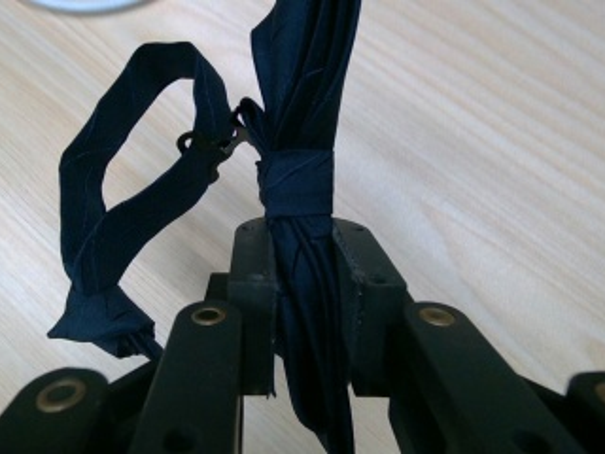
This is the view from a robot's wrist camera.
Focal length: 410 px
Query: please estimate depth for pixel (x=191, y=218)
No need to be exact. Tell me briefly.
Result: Looks like 7 inches.
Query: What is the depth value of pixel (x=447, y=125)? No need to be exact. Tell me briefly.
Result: Approximately 8 inches.
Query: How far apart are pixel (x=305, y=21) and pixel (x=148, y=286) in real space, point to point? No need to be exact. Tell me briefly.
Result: Roughly 5 inches in a straight line.
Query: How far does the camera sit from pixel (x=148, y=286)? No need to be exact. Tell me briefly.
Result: Pixel (x=148, y=286) sits about 7 inches away.
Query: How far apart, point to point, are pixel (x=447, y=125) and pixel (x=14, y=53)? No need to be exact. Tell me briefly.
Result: I get 9 inches.
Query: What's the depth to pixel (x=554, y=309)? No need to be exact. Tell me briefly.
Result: Pixel (x=554, y=309) sits about 7 inches away.
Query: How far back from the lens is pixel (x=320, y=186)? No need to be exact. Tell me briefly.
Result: Roughly 4 inches from the viewpoint.
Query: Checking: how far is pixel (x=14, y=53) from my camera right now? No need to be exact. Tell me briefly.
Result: That's 8 inches.
